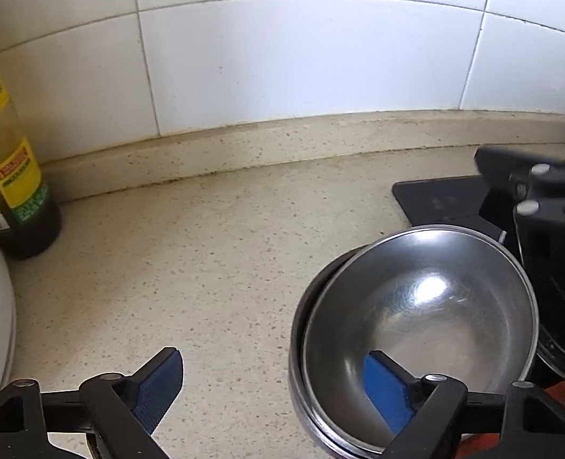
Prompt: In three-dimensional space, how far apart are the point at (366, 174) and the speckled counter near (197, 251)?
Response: roughly 17.6 cm

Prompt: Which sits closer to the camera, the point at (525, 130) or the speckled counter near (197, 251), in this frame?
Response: the speckled counter near (197, 251)

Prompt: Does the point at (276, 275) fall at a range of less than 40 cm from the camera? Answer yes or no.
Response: yes

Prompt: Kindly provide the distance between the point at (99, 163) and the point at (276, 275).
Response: roughly 18.7 cm

